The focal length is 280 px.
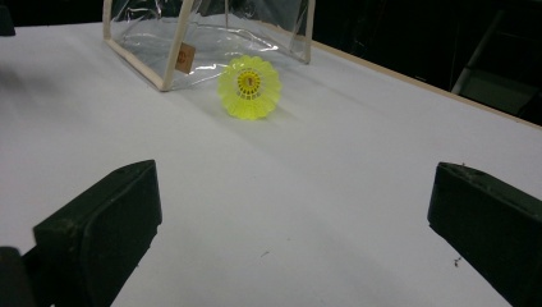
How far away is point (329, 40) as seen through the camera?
1.723m

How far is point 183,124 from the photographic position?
278 mm

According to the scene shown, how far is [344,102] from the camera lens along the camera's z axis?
0.356 m

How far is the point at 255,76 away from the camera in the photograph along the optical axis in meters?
0.286

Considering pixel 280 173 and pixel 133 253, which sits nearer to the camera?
pixel 133 253

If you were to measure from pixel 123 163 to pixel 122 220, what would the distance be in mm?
180

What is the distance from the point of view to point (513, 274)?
6.5cm

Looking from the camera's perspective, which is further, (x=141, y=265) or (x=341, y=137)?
(x=341, y=137)

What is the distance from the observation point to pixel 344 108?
345mm

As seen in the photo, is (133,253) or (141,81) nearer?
(133,253)

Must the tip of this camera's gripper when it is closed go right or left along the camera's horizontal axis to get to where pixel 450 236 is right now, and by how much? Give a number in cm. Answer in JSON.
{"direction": "right", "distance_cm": 4.4}

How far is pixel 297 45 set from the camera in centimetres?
45.8

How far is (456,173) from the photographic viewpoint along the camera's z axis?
0.263 feet

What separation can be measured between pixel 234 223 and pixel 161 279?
5.6cm

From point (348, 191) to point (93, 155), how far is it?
0.694 ft

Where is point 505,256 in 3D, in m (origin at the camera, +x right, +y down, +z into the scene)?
(0.056, 0.025, 0.066)

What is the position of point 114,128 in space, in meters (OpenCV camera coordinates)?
(-0.146, -0.023, 0.260)

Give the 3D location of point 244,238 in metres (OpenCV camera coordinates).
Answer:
(-0.017, 0.056, 0.183)

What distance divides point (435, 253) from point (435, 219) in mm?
129

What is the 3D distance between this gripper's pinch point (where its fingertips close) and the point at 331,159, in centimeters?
15.5

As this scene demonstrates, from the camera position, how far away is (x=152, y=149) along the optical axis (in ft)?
0.797

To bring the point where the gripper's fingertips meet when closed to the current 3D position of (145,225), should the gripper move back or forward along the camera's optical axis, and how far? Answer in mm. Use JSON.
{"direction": "back", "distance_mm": 37}

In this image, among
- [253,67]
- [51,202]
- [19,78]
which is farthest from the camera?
[19,78]

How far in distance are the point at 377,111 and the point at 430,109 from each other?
8.2cm

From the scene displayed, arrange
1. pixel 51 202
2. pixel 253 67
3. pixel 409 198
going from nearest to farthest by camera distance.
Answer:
pixel 51 202
pixel 409 198
pixel 253 67

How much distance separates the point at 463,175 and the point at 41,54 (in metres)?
0.481

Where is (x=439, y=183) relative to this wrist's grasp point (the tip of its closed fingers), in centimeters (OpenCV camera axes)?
(4.3, 0.3, -2.8)
